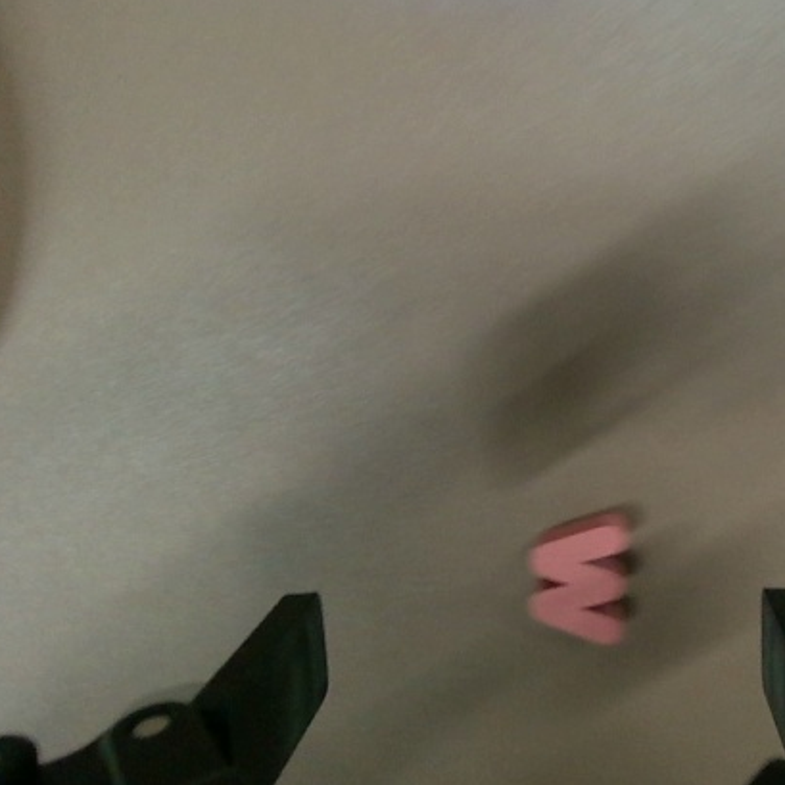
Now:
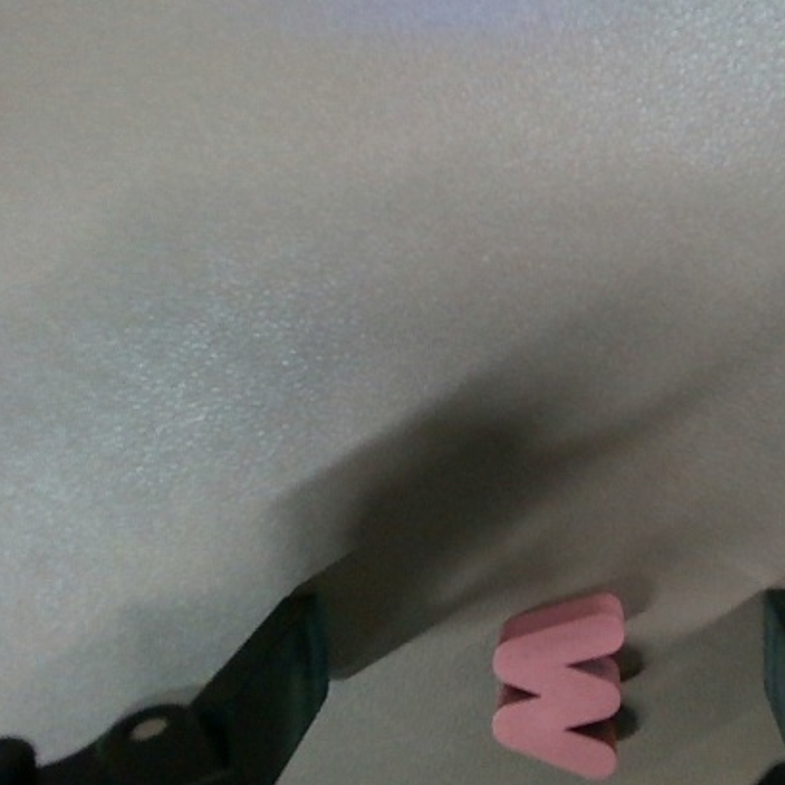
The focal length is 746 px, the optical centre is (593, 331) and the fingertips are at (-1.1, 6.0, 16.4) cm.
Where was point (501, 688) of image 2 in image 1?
[533, 579]
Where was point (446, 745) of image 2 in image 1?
[487, 619]
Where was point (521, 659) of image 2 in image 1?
[550, 558]
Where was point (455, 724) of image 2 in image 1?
[495, 602]
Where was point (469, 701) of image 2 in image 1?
[507, 585]
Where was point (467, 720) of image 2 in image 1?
[505, 599]
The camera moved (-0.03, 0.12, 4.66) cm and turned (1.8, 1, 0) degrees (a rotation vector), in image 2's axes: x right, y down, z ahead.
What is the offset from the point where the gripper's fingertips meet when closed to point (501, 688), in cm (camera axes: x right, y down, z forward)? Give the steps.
Match in image 1: (533, 579)
Lens distortion: small
Without the rotation = (533, 579) rotated by (-1.8, -1, 0) degrees = (519, 606)
Disparity in y = 606 - 688 = -82 px
Pixels from centre = 606 - 331 = 275 px
Depth = (focal length * move down - pixels from centre * move ahead) / disparity = (746 * 0.12 - 275 * 4.66) / (-82) = (89.52 - 1281.5) / (-82) = -1191.98 / (-82) = 14.5 cm
Right of the camera = (x - centre x) * depth / focal length = (501 - 593) * 14.5 / 746 = -1.8 cm
Down from the camera = (y - centre y) * depth / focal length = (688 - 331) * 14.5 / 746 = 6.9 cm
From the fingertips = (right, down, depth) - fingertips = (-1.8, 6.9, 14.5) - (-1.1, 6.0, 16.4) = (-0.7, 0.9, -1.9) cm
Would closing now pinch that exact spot? yes
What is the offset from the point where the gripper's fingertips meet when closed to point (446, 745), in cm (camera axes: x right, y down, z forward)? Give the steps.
Match in image 1: (487, 619)
Lens distortion: small
Without the rotation = (487, 619) rotated by (-1.8, -1, 0) degrees = (472, 647)
Disparity in y = 647 - 745 = -98 px
Pixels from centre = 647 - 331 = 316 px
Depth = (focal length * move down - pixels from centre * move ahead) / disparity = (746 * 0.12 - 316 * 4.66) / (-98) = (89.52 - 1472.56) / (-98) = -1383.04 / (-98) = 14.1 cm
Right of the camera = (x - centre x) * depth / focal length = (446 - 593) * 14.1 / 746 = -2.8 cm
Down from the camera = (y - centre y) * depth / focal length = (745 - 331) * 14.1 / 746 = 7.8 cm
From the fingertips = (right, down, depth) - fingertips = (-2.8, 7.8, 14.1) - (-1.1, 6.0, 16.4) = (-1.7, 1.8, -2.3) cm
Would closing now pinch that exact spot? maybe
